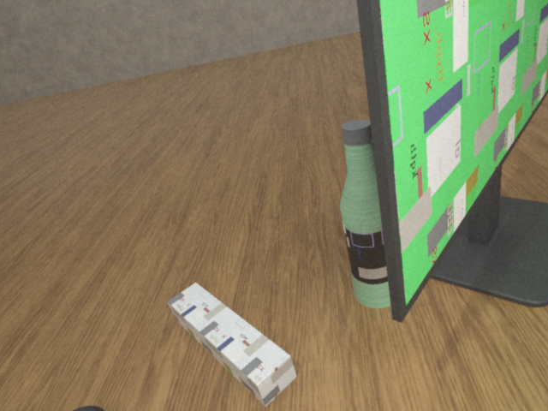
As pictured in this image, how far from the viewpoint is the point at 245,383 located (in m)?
0.430

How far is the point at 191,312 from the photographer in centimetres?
51.3

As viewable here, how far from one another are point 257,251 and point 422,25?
47.2 cm

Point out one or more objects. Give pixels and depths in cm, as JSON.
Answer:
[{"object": "monitor", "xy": [456, 141], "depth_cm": 32.5}, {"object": "box", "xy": [234, 342], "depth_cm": 45.1}, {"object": "bottle", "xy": [363, 217], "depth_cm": 42.4}]

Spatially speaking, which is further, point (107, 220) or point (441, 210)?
point (107, 220)

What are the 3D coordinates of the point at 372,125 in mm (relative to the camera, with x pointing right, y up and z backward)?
(58, 47, -230)

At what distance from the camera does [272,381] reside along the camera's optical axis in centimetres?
41.0

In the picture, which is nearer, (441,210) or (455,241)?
(441,210)

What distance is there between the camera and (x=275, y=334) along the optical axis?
0.495 meters

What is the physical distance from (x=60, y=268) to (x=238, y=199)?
34.6cm

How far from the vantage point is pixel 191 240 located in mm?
736

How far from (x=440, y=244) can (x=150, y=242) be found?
0.566 m

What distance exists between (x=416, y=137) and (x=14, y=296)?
725 mm

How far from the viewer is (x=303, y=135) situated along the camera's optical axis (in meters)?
1.073

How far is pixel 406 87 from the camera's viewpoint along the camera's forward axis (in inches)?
9.38

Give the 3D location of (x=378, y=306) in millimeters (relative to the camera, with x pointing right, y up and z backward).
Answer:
(129, -125, -487)

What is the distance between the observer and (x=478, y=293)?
1.541 feet
